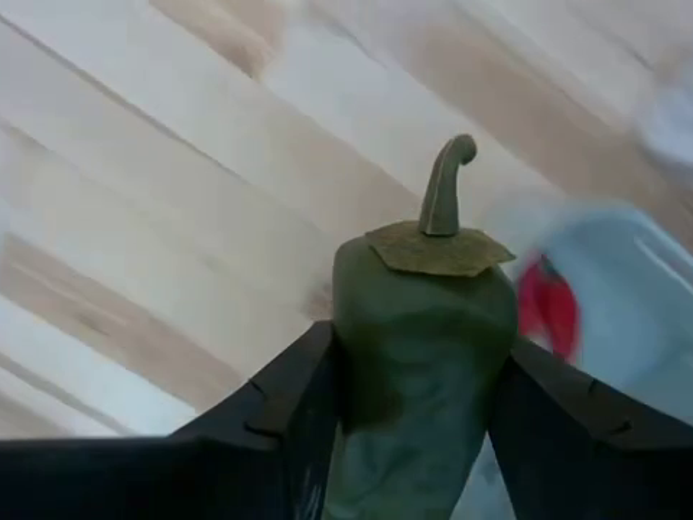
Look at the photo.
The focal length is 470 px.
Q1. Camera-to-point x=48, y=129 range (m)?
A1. Estimated at 0.236 m.

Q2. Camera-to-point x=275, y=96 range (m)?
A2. Estimated at 0.224 m.

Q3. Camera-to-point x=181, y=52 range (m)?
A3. Estimated at 0.221 m.

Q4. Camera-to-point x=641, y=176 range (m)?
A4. Estimated at 0.224 m.

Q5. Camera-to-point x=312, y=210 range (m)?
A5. Estimated at 0.240 m.

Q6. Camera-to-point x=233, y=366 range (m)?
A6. Estimated at 0.269 m.

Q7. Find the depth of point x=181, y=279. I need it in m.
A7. I'd estimate 0.255 m.

